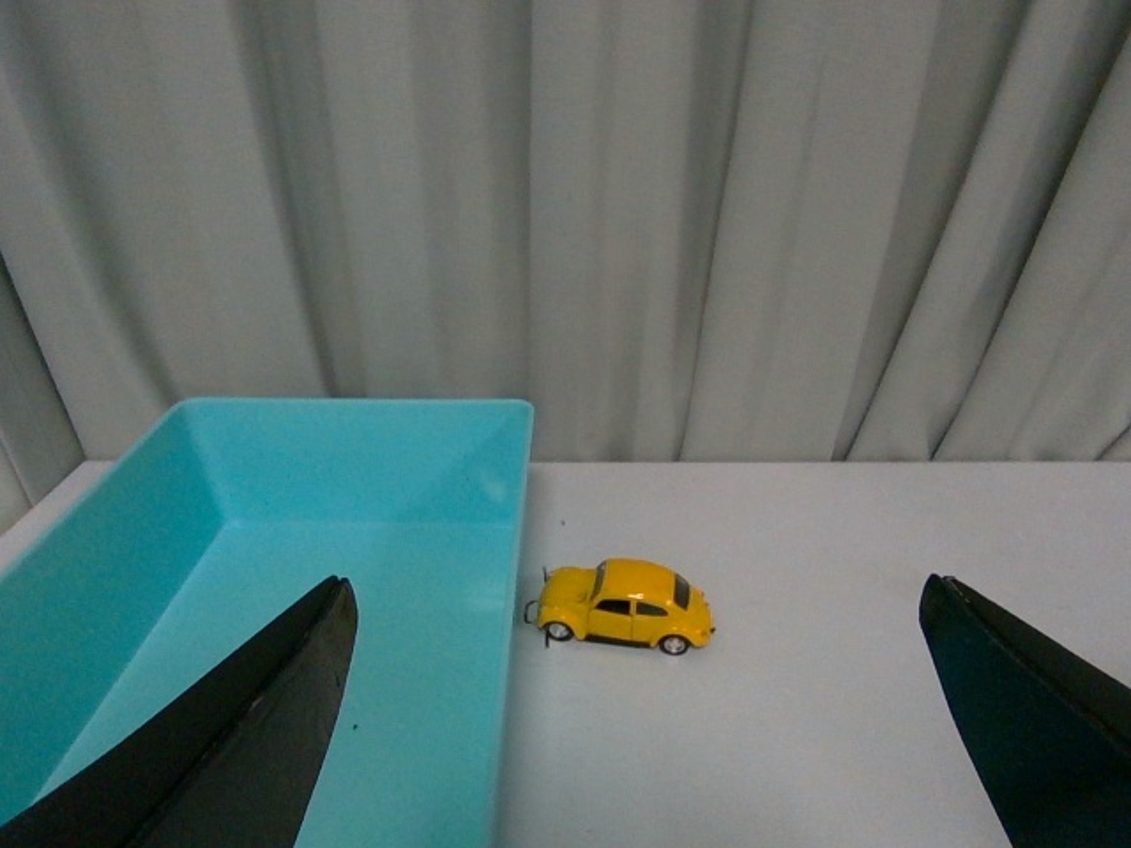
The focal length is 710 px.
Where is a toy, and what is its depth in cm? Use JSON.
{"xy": [626, 601], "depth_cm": 41.9}
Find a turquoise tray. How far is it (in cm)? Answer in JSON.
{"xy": [244, 502], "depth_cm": 51.8}
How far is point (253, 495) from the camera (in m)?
0.515
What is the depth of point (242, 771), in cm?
7.2
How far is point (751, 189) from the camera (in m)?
0.461
